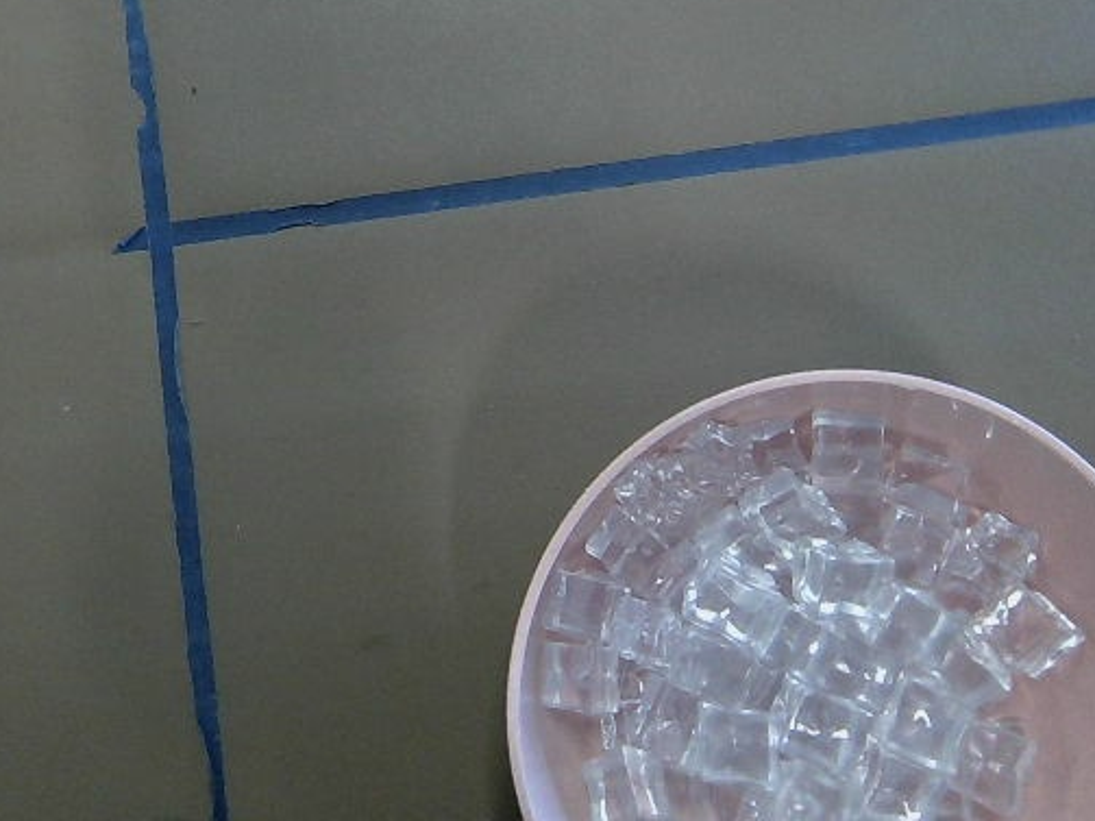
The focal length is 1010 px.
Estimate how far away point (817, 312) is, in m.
0.396
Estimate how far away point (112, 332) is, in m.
0.413
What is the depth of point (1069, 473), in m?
0.299
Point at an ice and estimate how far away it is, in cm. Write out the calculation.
Pixel: (1024, 626)
Opposite edges: (998, 604), (1056, 663)
Apparent size = √((1056 − 998)² + (663 − 604)²) = 83 px
True size ≈ 2.6 cm
Depth = focal length × true size / apparent size = 1010 × 2.6 / 83 = 31.6 cm
